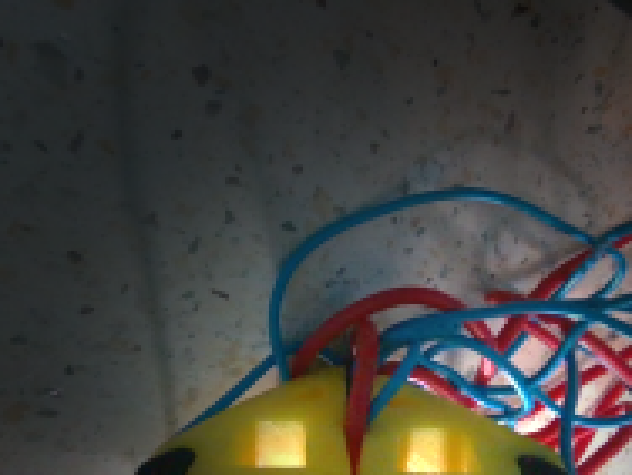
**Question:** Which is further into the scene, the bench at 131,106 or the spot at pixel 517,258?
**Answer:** the spot at pixel 517,258

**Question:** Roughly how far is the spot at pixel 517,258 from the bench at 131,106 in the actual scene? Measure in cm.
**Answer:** 7.8 cm

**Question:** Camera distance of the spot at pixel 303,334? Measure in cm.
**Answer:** 8.9 cm

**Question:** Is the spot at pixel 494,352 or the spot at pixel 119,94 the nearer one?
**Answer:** the spot at pixel 119,94

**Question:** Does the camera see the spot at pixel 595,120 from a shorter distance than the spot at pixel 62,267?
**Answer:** no

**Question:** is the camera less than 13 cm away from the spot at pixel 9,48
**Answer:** yes

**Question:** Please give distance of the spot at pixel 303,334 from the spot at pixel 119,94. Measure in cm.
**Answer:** 4.9 cm

